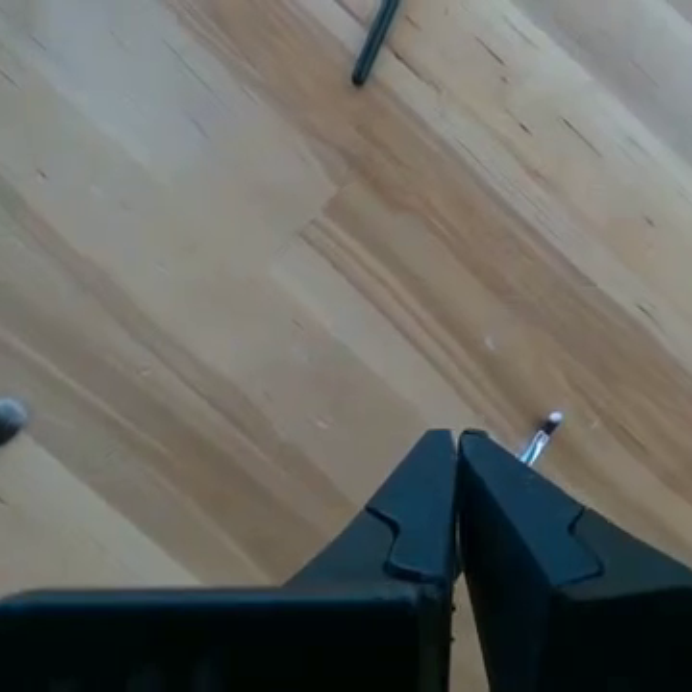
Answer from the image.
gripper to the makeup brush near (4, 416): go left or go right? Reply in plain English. In the photo, the makeup brush near (4, 416) is found to the left of the gripper.
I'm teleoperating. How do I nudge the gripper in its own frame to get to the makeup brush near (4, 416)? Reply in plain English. Measured from the fingertips in the gripper's own frame, the makeup brush near (4, 416) lies 13.6 cm left, 3.3 cm down and 7.8 cm forward.
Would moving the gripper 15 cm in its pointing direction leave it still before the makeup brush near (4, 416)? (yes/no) no
